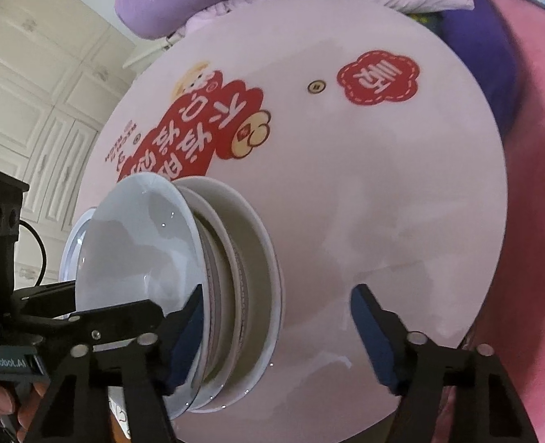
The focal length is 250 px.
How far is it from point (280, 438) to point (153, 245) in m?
0.153

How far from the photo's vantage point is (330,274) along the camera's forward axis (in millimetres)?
145

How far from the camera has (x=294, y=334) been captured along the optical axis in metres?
0.144

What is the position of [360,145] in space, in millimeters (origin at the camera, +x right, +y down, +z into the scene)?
(59, -51, 156)

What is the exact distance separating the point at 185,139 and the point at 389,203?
0.200 m

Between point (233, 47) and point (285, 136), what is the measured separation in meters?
0.179

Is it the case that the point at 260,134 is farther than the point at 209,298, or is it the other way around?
the point at 260,134

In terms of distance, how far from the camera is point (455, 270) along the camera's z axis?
0.367 feet

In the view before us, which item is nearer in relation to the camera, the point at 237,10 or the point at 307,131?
the point at 307,131

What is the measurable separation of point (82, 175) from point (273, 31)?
1.695m

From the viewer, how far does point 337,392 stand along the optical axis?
122 millimetres

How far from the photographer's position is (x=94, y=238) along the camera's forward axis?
0.121m

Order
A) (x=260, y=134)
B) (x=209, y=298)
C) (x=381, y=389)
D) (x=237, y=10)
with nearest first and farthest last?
1. (x=209, y=298)
2. (x=381, y=389)
3. (x=260, y=134)
4. (x=237, y=10)

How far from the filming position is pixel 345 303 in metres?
0.136

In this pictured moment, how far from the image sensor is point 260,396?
141 mm

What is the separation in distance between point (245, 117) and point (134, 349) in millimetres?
197

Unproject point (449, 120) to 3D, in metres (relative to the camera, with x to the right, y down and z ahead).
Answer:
(0.120, -0.070, 0.131)

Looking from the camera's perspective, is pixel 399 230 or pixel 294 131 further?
pixel 294 131

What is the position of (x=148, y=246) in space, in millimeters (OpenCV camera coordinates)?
(-72, 14, 134)

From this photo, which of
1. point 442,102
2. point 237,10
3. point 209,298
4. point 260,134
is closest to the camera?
point 209,298

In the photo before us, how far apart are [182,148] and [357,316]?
21.9cm

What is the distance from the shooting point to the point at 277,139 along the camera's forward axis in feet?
0.613

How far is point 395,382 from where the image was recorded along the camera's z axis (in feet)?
0.198
